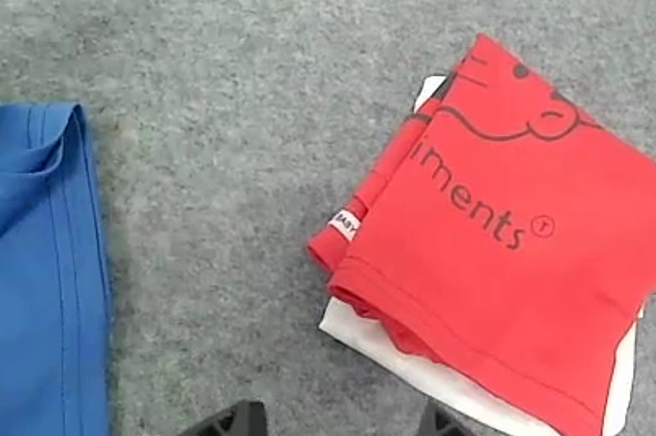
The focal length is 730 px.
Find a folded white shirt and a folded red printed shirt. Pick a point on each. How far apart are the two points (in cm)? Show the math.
Folded white shirt: pixel (622, 383), depth ≈ 37.6 cm
Folded red printed shirt: pixel (513, 240), depth ≈ 35.8 cm
Offset in the image plane ≈ 9.4 cm
Depth offset = 37.6 − 35.8 = 1.8 cm
Straight-line distance = √(offset in the image plane² + depth offset²) = √(9.4² + 1.8²) = 9.6 cm
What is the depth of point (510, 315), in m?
0.341
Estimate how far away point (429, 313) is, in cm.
32.5
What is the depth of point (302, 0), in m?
0.408
